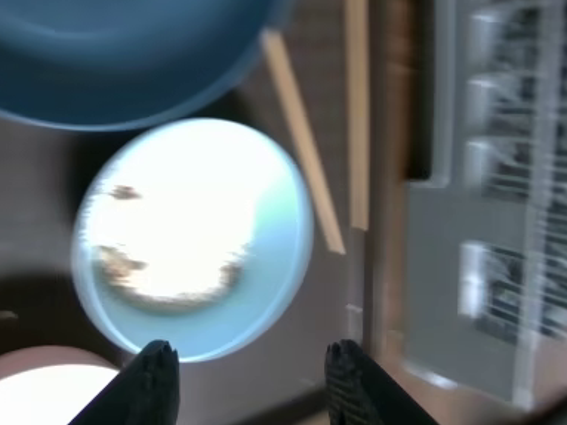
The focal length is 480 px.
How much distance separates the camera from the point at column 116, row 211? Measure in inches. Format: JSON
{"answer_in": 9}
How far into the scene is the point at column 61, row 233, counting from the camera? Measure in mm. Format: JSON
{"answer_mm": 237}
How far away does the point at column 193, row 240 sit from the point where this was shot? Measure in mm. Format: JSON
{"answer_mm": 266}
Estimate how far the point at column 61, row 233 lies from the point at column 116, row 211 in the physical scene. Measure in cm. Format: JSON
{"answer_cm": 3}
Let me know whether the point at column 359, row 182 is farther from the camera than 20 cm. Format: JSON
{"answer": true}
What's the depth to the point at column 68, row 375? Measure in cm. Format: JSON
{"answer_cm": 21}
